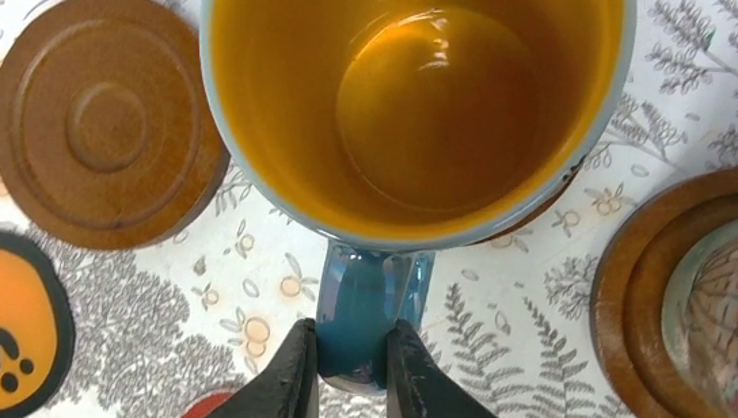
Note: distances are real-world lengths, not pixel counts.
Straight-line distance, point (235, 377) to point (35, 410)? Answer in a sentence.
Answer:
The real-world distance between point (235, 377) and point (35, 410) is approximately 9.9 centimetres.
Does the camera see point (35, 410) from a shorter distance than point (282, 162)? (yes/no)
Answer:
no
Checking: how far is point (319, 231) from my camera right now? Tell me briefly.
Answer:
Point (319, 231) lies at roughly 11.7 centimetres from the camera.
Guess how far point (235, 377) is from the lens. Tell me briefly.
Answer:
The depth at point (235, 377) is 24.7 centimetres.
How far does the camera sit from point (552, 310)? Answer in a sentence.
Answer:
Relative to the camera, point (552, 310) sits at a depth of 22.9 centimetres.
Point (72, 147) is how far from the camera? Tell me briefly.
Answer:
The distance between the lens and point (72, 147) is 25.5 centimetres.
